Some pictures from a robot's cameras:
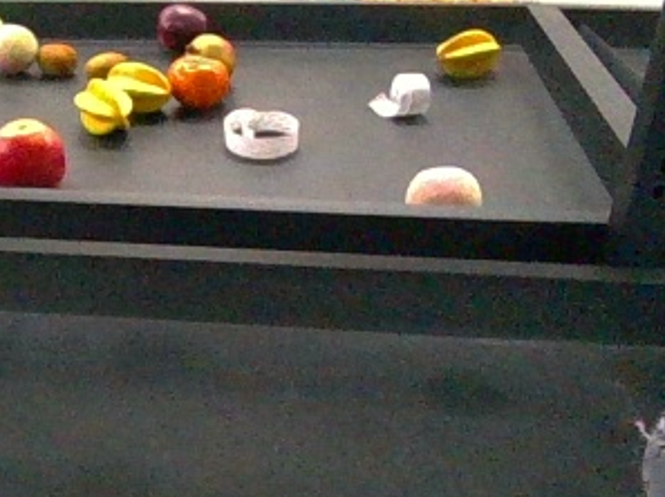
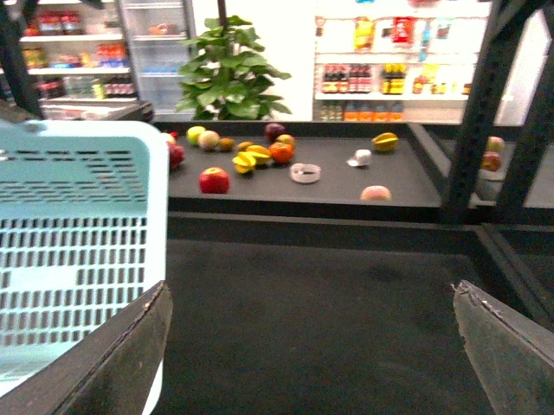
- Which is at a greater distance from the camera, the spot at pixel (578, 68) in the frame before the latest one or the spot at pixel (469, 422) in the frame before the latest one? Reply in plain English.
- I'd go with the spot at pixel (578, 68) in the frame before the latest one.
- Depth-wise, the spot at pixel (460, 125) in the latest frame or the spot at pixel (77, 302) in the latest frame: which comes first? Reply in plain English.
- The spot at pixel (77, 302) in the latest frame is closer.
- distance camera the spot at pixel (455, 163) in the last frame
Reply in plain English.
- Approximately 28.7 inches.
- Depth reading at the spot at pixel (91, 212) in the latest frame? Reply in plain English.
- It's about 19.6 inches away.
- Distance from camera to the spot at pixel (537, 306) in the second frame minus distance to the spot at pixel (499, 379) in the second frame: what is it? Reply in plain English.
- That's about 18.6 inches.
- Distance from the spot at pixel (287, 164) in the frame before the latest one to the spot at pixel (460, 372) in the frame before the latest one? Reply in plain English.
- Looks like 18.2 inches.
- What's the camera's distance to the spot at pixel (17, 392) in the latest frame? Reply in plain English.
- The depth is 2.4 inches.
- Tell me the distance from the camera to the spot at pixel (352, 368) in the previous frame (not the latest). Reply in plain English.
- 31.4 inches or so.
